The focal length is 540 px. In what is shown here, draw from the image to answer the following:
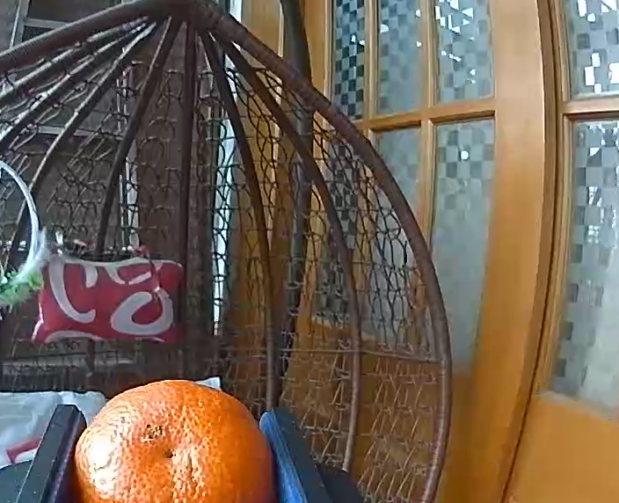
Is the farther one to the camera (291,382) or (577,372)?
(291,382)

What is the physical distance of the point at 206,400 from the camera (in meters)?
0.101

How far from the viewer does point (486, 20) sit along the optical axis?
0.959m

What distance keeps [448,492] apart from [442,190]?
581mm

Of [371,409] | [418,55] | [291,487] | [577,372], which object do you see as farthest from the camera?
[418,55]

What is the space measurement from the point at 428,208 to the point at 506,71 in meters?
0.322

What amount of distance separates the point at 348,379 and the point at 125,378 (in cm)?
50.2

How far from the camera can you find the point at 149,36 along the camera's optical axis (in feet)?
2.280

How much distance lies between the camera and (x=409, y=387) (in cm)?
95.1

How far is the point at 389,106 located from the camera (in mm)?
1194

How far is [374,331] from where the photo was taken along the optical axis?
103.8cm

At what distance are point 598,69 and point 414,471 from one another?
761 mm

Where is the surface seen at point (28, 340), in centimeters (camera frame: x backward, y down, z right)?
(-101.6, 18.6, -58.3)

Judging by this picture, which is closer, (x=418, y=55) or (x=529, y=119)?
(x=529, y=119)

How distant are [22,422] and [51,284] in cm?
28.7

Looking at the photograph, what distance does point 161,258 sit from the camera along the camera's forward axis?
1.107 m

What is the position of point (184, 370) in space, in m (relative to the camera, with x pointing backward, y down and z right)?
(-1.184, 0.270, -0.279)

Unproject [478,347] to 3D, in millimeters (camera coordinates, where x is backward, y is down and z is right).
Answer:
(-945, 165, 313)

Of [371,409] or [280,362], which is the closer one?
[371,409]

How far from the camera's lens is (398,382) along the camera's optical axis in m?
0.974

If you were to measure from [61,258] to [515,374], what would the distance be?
88.3 centimetres

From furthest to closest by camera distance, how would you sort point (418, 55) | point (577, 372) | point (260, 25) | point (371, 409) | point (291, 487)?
1. point (260, 25)
2. point (418, 55)
3. point (371, 409)
4. point (577, 372)
5. point (291, 487)

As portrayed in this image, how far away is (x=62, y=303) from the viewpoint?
97.8 cm
